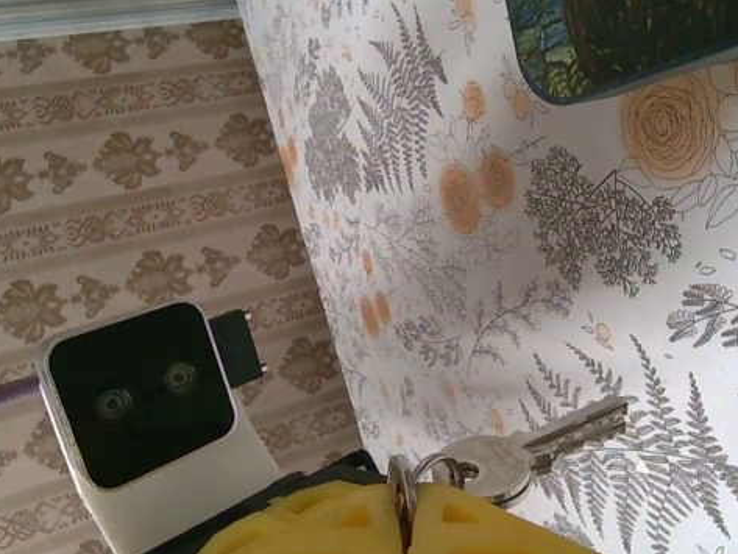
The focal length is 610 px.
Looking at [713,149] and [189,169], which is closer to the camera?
[713,149]

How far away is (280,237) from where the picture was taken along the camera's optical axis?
74.4cm

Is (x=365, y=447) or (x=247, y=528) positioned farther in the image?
(x=365, y=447)

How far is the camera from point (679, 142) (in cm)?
19.0

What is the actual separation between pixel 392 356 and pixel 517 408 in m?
0.181

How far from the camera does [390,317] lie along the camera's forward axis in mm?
476

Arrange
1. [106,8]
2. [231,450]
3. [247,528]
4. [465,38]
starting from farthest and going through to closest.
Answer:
1. [106,8]
2. [465,38]
3. [231,450]
4. [247,528]

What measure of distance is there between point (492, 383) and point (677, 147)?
0.190 metres

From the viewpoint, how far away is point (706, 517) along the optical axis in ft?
0.715

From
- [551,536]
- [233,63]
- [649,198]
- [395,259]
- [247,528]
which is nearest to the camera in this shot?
[551,536]

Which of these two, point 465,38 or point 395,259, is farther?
point 395,259

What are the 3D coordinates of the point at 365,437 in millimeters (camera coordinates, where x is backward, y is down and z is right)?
(-639, 169, -3)

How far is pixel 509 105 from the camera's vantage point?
267mm

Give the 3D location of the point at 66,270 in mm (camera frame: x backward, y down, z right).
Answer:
(-671, -7, -327)

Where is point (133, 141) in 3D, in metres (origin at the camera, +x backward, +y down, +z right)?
(-0.711, -0.156, -0.270)

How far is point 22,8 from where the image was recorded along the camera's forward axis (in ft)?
2.197

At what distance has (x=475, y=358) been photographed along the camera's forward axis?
36.0 cm

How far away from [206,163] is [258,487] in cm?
60.5

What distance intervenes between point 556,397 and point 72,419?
0.706 ft

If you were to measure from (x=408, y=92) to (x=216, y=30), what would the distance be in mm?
495

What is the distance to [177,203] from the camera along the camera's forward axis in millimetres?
716

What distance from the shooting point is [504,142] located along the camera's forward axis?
278mm

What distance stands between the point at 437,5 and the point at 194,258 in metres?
0.486
